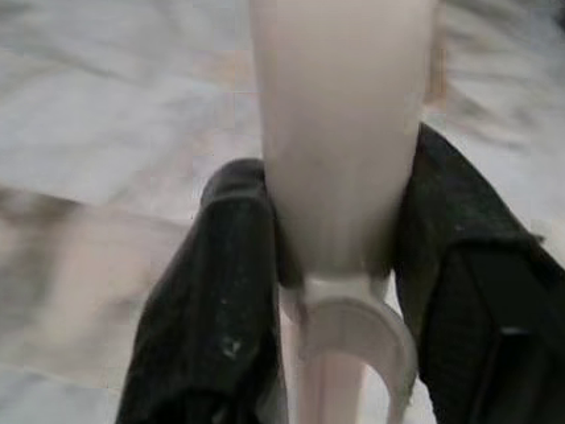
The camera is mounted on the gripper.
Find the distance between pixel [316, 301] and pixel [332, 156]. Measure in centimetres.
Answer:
2.3 centimetres
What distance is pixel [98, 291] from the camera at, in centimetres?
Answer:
88.2 centimetres
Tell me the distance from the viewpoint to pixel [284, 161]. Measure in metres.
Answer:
0.073 metres
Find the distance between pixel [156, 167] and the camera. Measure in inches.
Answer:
41.2 inches
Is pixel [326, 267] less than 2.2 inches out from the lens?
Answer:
No
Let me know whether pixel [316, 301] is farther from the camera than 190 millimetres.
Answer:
No
